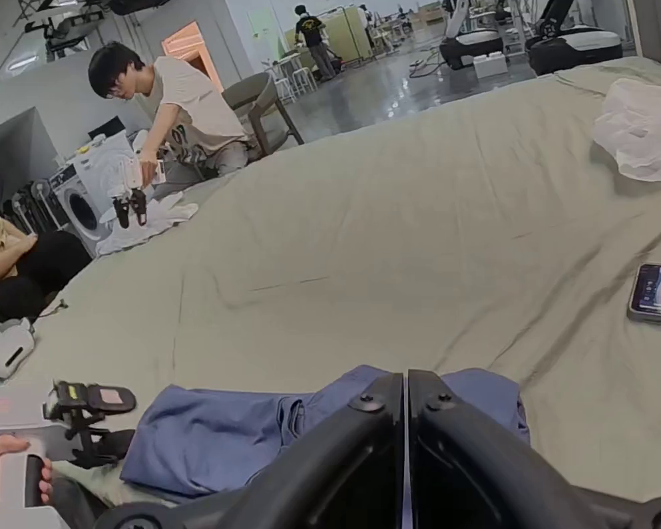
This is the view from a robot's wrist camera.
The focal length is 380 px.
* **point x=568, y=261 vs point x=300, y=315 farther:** Point x=300, y=315.
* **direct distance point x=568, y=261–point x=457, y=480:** 389 millimetres.
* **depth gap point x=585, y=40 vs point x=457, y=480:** 1754 millimetres.
